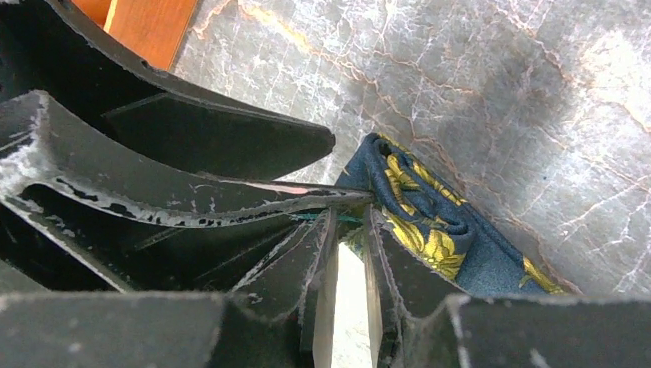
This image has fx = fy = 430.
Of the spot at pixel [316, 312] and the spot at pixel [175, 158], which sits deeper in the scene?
the spot at pixel [175, 158]
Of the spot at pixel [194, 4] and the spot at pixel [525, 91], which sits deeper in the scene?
the spot at pixel [194, 4]
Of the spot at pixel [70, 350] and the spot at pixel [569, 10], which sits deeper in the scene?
the spot at pixel [569, 10]
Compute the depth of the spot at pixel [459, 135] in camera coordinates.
approximately 16.7 centimetres
